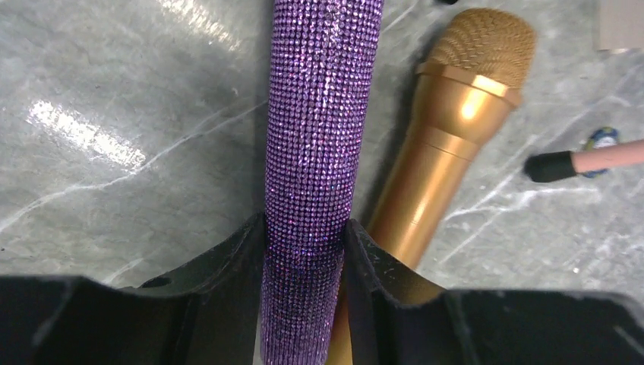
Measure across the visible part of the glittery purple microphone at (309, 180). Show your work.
Physical size ≈ 3.4 cm
Edges: (266, 178), (354, 184)
Size in the image = √((354 - 266)² + (184 - 178)²) = 88 px
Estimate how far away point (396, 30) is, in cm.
16.3
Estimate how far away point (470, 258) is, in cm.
23.8
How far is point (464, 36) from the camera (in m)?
0.136
